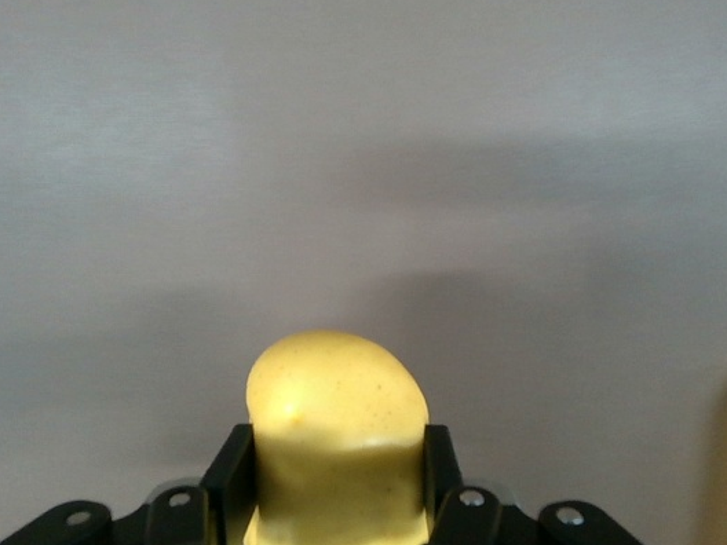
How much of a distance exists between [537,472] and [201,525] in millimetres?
227

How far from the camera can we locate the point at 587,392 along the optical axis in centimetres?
27.9

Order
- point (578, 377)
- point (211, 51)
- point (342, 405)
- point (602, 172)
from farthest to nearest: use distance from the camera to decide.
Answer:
1. point (578, 377)
2. point (602, 172)
3. point (211, 51)
4. point (342, 405)

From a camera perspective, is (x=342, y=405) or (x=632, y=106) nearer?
(x=342, y=405)

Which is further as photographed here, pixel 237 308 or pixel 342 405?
pixel 237 308

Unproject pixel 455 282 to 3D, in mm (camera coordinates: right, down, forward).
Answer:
(45, 5, 263)

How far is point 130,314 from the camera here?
0.256m

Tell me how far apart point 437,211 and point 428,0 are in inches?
3.70

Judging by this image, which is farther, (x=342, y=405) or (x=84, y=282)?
(x=84, y=282)

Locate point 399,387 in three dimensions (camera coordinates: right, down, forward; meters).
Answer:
(0.010, 0.031, 0.143)

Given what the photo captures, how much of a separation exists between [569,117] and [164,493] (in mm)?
228

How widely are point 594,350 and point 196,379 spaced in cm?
20.3

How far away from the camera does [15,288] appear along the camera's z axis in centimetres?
25.0

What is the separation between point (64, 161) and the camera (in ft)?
0.790

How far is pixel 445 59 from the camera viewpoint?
241 mm

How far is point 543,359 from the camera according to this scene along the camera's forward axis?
274 mm

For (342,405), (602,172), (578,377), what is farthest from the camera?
(578,377)

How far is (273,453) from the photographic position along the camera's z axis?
136mm

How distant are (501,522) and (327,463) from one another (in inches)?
1.72

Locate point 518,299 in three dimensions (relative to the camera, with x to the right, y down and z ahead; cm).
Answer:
(7.8, 1.3, 26.6)

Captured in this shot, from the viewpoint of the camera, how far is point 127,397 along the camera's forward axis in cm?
26.4

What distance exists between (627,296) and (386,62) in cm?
16.7

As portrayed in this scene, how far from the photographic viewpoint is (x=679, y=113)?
25.2 centimetres
